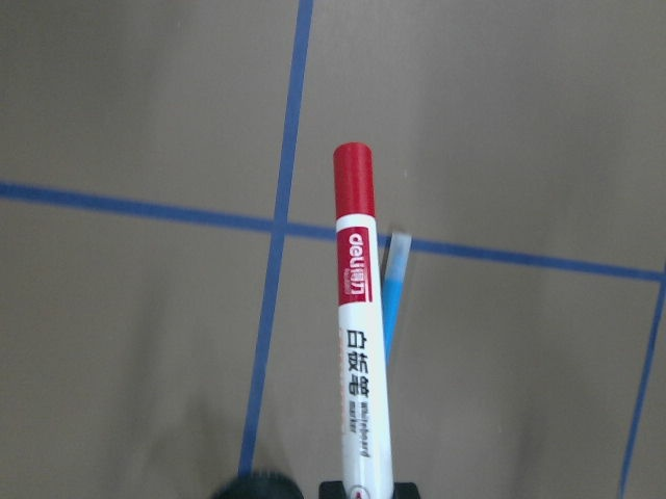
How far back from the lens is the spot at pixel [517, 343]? 43.5 cm.
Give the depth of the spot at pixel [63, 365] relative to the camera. 32.1 cm.
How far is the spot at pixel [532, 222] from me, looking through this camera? 42.2 cm.
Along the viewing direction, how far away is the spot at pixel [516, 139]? 40.5 cm.
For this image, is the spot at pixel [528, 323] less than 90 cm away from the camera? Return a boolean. True
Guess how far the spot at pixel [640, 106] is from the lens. 44.1 cm.
